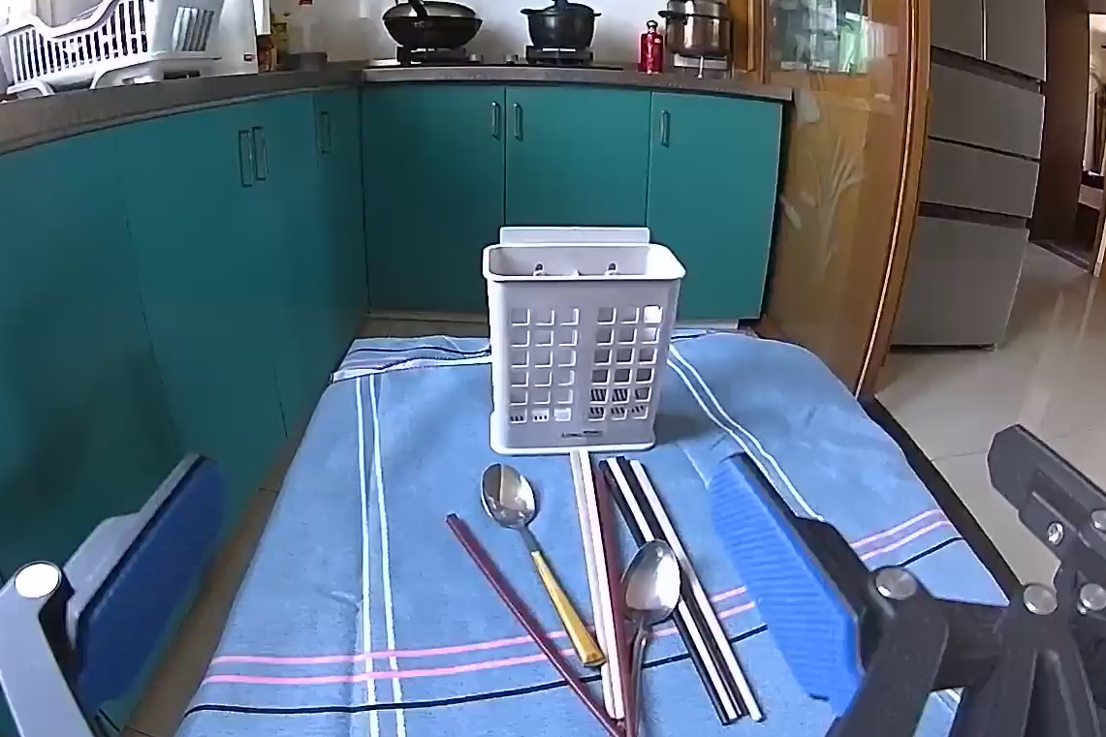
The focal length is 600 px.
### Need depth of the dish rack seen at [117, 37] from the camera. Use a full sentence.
The distance from the camera to the dish rack seen at [117, 37] is 78.9cm.

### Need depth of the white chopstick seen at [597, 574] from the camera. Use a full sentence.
The distance from the camera to the white chopstick seen at [597, 574] is 34.0cm.

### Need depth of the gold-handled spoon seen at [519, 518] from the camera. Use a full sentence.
The distance from the camera to the gold-handled spoon seen at [519, 518] is 39.2cm.

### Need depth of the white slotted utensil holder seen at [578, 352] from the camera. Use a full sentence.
The distance from the camera to the white slotted utensil holder seen at [578, 352] is 43.4cm.

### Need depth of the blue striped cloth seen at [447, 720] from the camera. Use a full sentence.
The distance from the camera to the blue striped cloth seen at [447, 720] is 24.7cm.

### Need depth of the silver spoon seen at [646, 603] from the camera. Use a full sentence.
The distance from the camera to the silver spoon seen at [646, 603] is 30.7cm.

